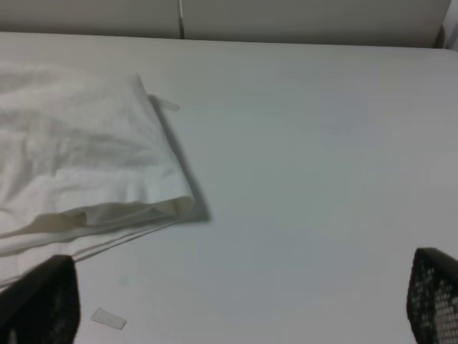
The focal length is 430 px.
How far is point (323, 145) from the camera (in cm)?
48.6
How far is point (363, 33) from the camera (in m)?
0.676
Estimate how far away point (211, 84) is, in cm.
57.7
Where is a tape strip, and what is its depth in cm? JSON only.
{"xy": [109, 319], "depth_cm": 34.1}
